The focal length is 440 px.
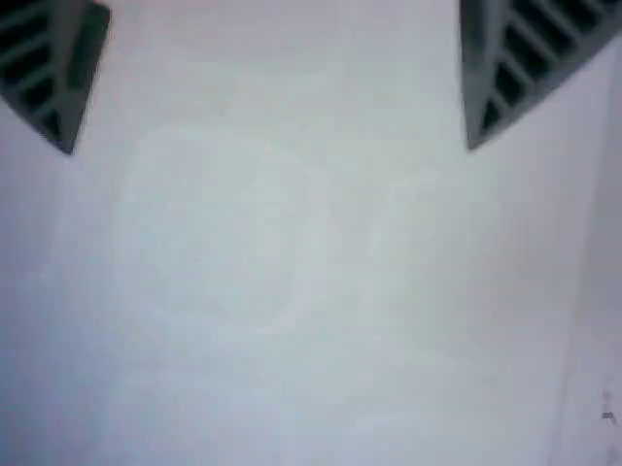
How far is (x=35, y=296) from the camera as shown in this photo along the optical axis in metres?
0.267

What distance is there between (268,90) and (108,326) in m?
0.177

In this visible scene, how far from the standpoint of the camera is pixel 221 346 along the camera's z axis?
0.254 metres

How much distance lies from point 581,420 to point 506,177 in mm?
140

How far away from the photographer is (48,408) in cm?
25.2

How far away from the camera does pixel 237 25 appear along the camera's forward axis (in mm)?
299

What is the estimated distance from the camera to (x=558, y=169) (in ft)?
0.873

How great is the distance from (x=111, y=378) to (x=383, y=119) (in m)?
0.226

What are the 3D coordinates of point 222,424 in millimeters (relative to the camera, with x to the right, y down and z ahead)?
(-49, 106, 245)

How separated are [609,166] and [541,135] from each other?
0.044 metres

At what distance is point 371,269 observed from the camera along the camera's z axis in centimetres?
25.9

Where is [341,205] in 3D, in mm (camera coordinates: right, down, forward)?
(19, -17, 269)

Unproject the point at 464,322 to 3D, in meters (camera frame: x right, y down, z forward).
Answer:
(0.087, 0.051, 0.249)

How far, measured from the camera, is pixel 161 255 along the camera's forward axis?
26.8cm

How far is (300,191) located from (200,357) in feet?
0.377

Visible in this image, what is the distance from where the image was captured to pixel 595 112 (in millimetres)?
272

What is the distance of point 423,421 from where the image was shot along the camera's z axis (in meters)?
0.239

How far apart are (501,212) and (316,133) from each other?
123 mm
